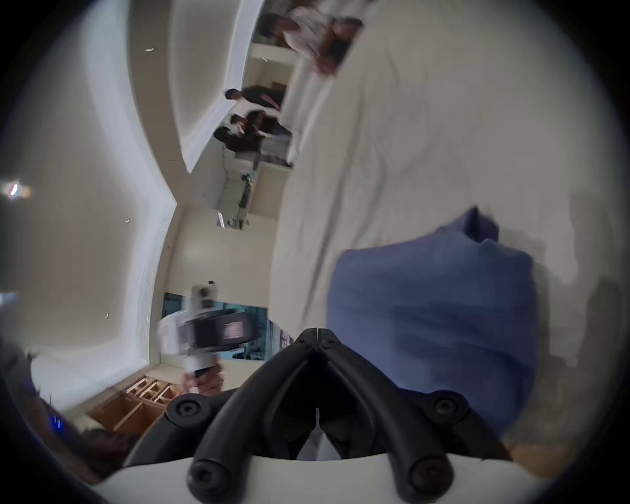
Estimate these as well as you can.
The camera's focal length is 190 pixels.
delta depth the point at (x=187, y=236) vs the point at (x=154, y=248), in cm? ~70.2 centimeters
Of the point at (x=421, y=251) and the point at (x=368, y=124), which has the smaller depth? the point at (x=421, y=251)
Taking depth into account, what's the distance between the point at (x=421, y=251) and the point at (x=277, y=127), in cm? ~326.4 centimeters
